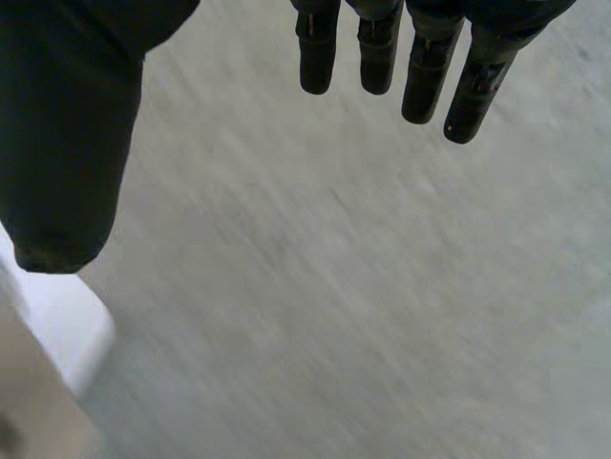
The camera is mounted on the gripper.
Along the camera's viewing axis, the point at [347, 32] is 50.6 centimetres out.
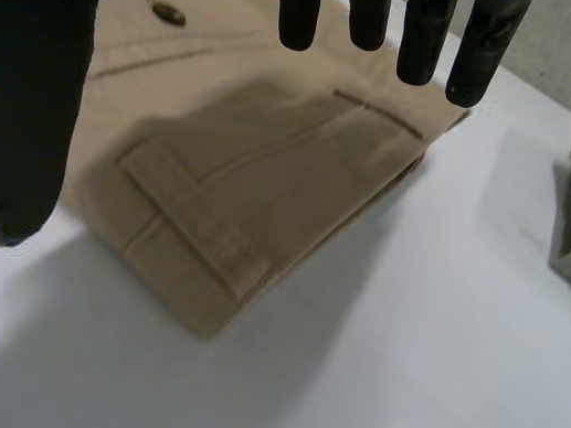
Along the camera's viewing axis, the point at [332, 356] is 15.5 centimetres out.
